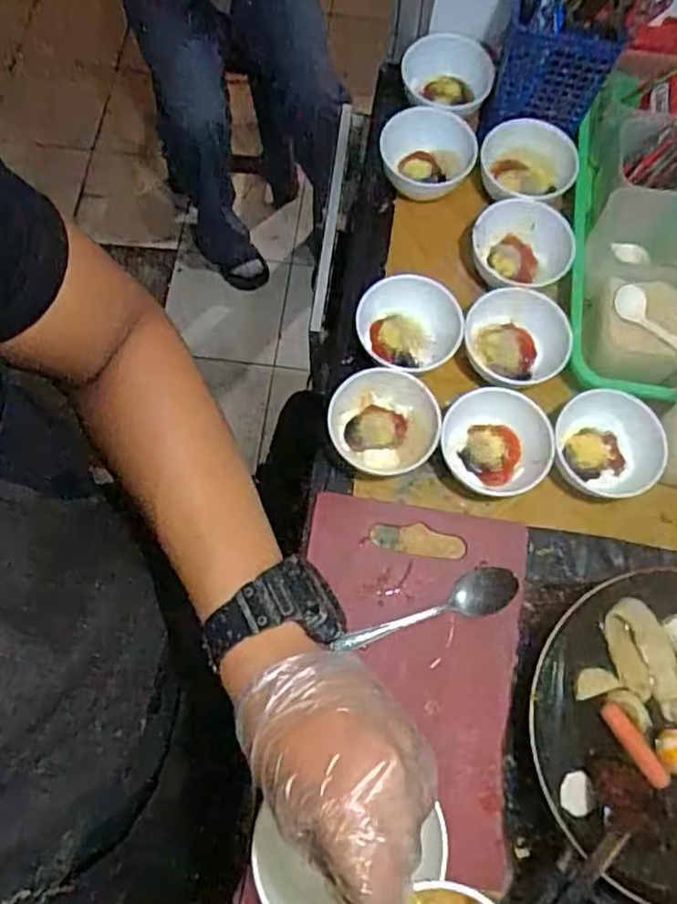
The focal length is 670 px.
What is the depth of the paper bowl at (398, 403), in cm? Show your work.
Opposite edges: (326, 421), (441, 421)
Actual size ≈ 10.1 cm
Apparent size = 441 - 326 = 115 px
Depth = focal length × actual size / apparent size = 670 × 10.1 / 115 = 58.8 cm
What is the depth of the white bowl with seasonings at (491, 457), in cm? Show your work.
Opposite edges: (439, 442), (554, 442)
Actual size ≈ 9.9 cm
Apparent size = 554 - 439 = 115 px
Depth = focal length × actual size / apparent size = 670 × 9.9 / 115 = 57.7 cm
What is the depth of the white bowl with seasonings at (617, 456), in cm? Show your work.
Opposite edges: (554, 444), (667, 444)
Actual size ≈ 9.7 cm
Apparent size = 667 - 554 = 113 px
Depth = focal length × actual size / apparent size = 670 × 9.7 / 113 = 57.5 cm
